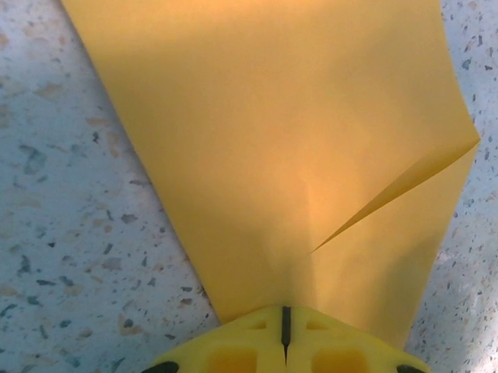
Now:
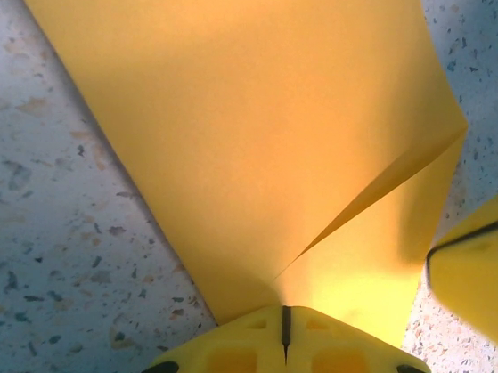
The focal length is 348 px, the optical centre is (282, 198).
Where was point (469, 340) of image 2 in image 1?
[472, 340]
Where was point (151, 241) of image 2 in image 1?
[162, 230]
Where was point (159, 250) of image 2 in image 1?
[170, 239]
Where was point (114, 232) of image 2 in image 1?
[126, 220]
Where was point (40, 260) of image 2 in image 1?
[53, 245]
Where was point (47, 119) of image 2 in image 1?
[63, 105]
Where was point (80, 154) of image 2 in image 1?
[95, 141]
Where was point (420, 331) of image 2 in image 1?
[424, 329]
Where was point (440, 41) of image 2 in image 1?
[456, 38]
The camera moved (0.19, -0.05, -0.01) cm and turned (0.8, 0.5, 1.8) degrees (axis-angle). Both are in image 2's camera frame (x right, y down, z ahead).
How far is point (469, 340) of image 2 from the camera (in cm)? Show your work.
Match in image 1: (472, 340)
Lens distortion: small
Without the rotation = (472, 340) rotated by (-0.8, -0.5, -1.8) degrees = (474, 339)
Parallax in x = 474 - 469 = 5 px, too small to triangulate
Depth by eye: about 14.4 cm
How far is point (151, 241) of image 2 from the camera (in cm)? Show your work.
Match in image 1: (162, 230)
Lens distortion: small
Without the rotation = (162, 230) rotated by (-0.8, -0.5, -1.8) degrees = (160, 239)
Parallax in x = 160 - 151 = 9 px, too small to triangulate
Depth by eye: about 7.5 cm
